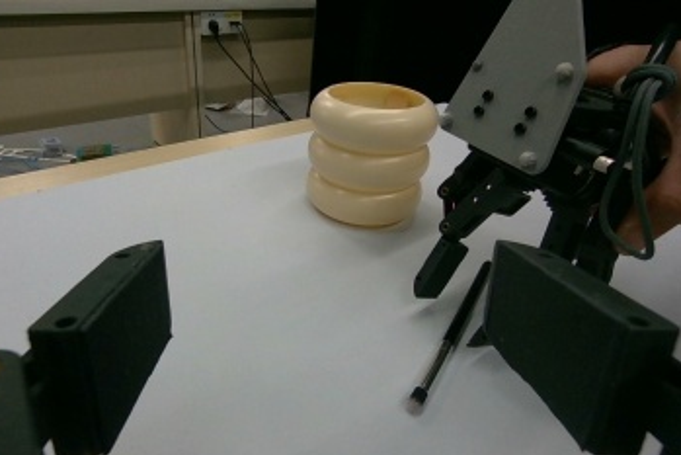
Input: Is the cream ribbed holder more than 0.2 metres in width? Answer in JSON.
Output: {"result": false}
Input: Using depth, how far is the cream ribbed holder at 373,118 from the pen at 453,332, in m? Answer in JSON.
Output: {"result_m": 0.16}
Input: I'm trying to figure out if the pen or the cream ribbed holder is closer to the camera. Which? Answer in JSON.
Output: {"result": "pen"}
